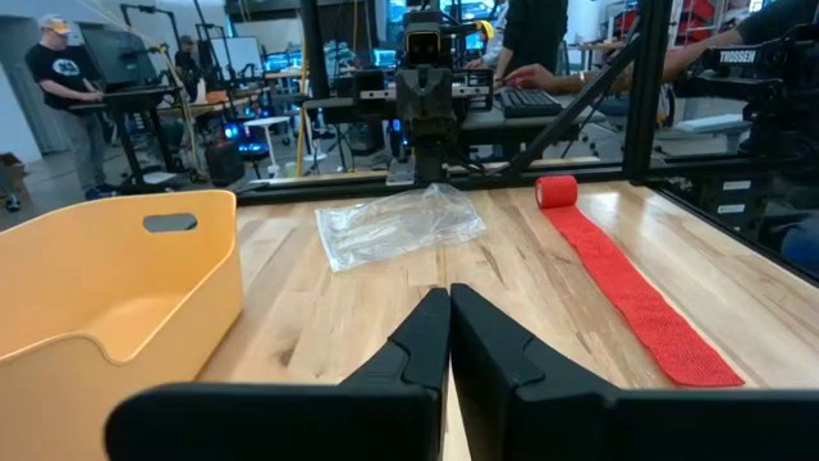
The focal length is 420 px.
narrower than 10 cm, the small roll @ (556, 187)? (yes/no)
Yes
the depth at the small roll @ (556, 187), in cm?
64.1 cm
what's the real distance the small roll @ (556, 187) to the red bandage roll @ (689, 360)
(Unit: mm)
360 mm
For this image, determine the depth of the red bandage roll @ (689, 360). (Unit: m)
0.326 m
